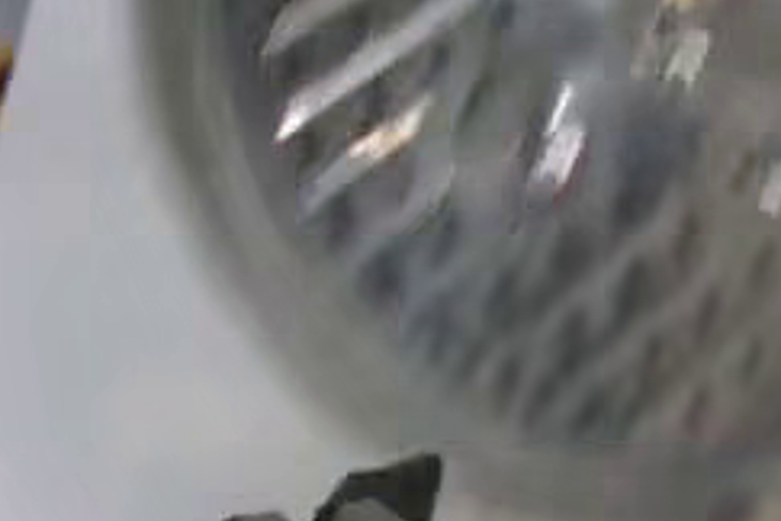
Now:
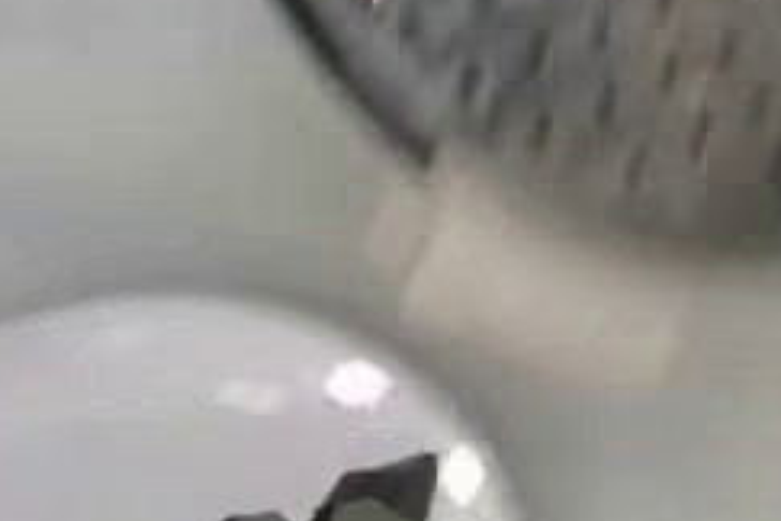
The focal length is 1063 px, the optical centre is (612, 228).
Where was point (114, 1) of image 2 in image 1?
[213, 321]
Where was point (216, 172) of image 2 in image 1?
[335, 453]
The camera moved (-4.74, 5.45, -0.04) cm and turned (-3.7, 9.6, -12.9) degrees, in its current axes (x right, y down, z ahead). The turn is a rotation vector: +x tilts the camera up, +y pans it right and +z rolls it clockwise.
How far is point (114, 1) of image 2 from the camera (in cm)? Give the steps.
Same point in image 1: (213, 321)
Lens distortion: small
Without the rotation = (213, 321) rotated by (3.7, -9.6, 12.9) degrees = (-8, 137)
Shift in y = 137 − 1 = 136 px
Pixels from centre = 137 − 228 = -91 px
Depth = (focal length × move down − pixels from centre × move ahead) / shift = (1063 × 5.45 − (-91) × (-0.04)) / 136 = (5793.35 − 3.64) / 136 = 5789.71 / 136 = 42.6 cm
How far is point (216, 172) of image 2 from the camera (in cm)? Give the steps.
Same point in image 1: (335, 453)
Lens distortion: small
Without the rotation = (335, 453) rotated by (3.7, -9.6, 12.9) degrees = (100, 303)
Shift in y = 303 − 172 = 131 px
Pixels from centre = 303 − 228 = 75 px
Depth = (focal length × move down − pixels from centre × move ahead) / shift = (1063 × 5.45 − 75 × (-0.04)) / 131 = (5793.35 − (-3)) / 131 = 5796.35 / 131 = 44.2 cm
